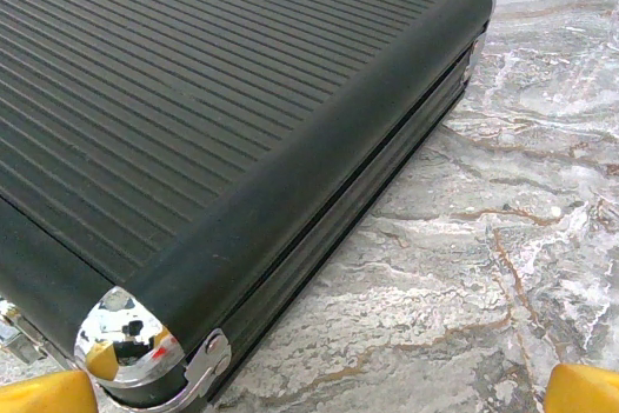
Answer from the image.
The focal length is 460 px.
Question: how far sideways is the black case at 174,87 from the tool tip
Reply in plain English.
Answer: 4 cm left, roughly.

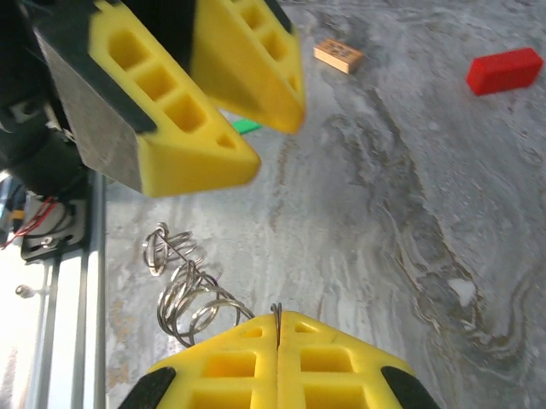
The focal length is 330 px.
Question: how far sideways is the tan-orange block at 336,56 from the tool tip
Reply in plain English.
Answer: 8 cm right, roughly.

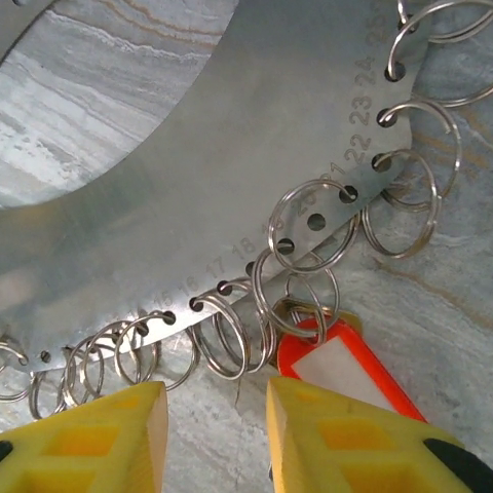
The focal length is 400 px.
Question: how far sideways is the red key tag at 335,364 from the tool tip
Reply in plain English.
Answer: 3 cm right, roughly.

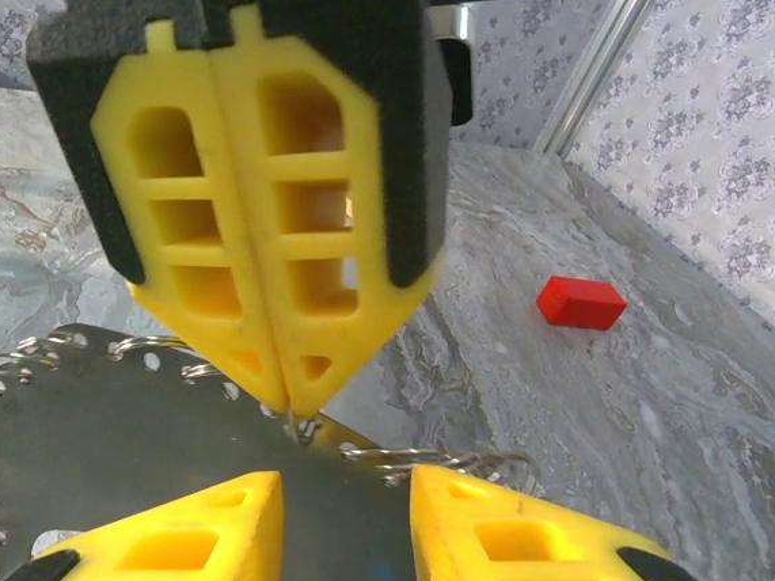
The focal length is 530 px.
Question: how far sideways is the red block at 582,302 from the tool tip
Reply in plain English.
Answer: 19 cm right, roughly.

